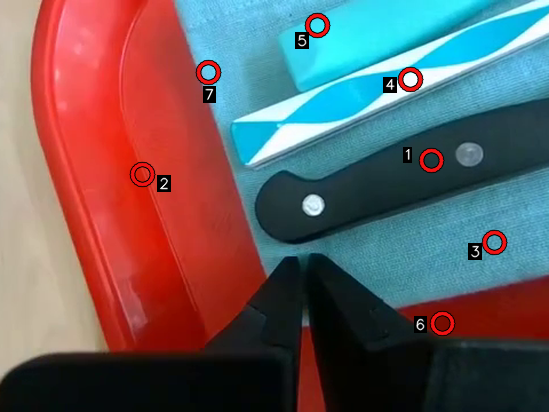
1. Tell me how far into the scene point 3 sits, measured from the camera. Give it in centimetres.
Relative to the camera, point 3 sits at a depth of 10.4 cm.
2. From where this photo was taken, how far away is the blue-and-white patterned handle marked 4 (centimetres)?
The blue-and-white patterned handle marked 4 is at a depth of 10.0 cm.
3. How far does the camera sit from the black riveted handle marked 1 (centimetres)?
Measured from the camera, the black riveted handle marked 1 is 10.0 cm away.
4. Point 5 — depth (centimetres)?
The distance from the camera to point 5 is 10.9 cm.
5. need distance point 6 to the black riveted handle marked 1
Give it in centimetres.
The black riveted handle marked 1 lies at a distance from point 6 of about 4.8 cm.
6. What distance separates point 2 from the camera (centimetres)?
The distance between the lens and point 2 is 12.2 cm.
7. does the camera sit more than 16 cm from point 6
no
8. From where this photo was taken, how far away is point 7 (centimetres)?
Point 7 is at a depth of 10.8 cm.
